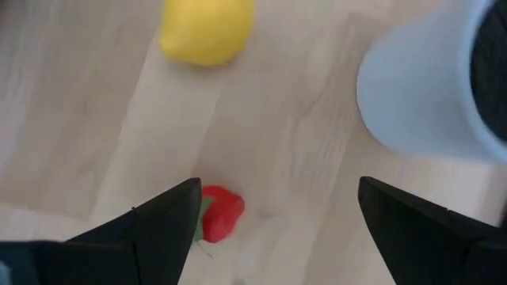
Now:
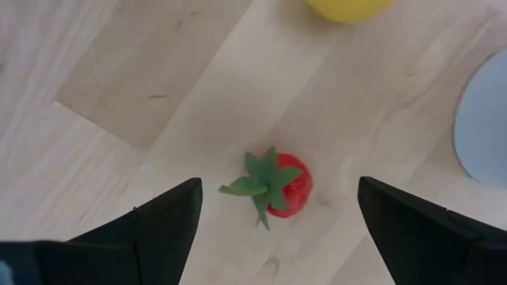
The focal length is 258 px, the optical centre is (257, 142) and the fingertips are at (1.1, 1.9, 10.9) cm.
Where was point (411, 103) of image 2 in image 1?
[313, 104]
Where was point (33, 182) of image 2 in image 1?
out of view
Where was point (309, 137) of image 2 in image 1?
[230, 163]
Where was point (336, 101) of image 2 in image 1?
[244, 125]
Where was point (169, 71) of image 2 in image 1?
[89, 143]
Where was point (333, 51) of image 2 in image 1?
[227, 84]
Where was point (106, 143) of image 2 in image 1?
[51, 225]
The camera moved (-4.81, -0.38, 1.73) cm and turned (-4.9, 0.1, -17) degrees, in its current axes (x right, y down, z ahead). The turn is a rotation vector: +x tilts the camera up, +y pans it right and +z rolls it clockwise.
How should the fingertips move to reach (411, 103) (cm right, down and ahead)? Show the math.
Match in image 1: (313, 104)
Lens distortion: small
With the camera's turn undone = (313, 104) rotated by (4.9, -0.1, 17) degrees = (325, 100)
Disparity in x = 325 - 411 = -86 px
Pixels from centre = 325 - 257 = 68 px
Depth = (focal length * move right - pixels from centre * move ahead) / disparity = (258 * (-4.81) - 68 * 1.73) / (-86) = (-1240.98 - 117.64) / (-86) = -1358.62 / (-86) = 15.8 cm
Right of the camera = (x - centre x) * depth / focal length = (411 - 257) * 15.8 / 258 = 9.4 cm
Down from the camera = (y - centre y) * depth / focal length = (103 - 142) * 15.8 / 258 = -2.4 cm
From the fingertips = (right, down, depth) - fingertips = (9.4, -2.4, 15.8) - (1.1, 1.9, 10.9) = (8.3, -4.3, 4.9) cm
Between the fingers? no
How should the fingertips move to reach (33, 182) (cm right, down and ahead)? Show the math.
Match in image 1: out of view, so can't triangulate
Depth by eye: about 12.4 cm
Right of the camera = (x - centre x) * depth / focal length = (33 - 257) * 12.4 / 258 = -10.8 cm
Down from the camera = (y - centre y) * depth / focal length = (182 - 142) * 12.4 / 258 = 1.9 cm
From the fingertips = (right, down, depth) - fingertips = (-10.8, 1.9, 12.4) - (1.1, 1.9, 10.9) = (-11.9, 0.0, 1.5) cm
Between the fingers? no
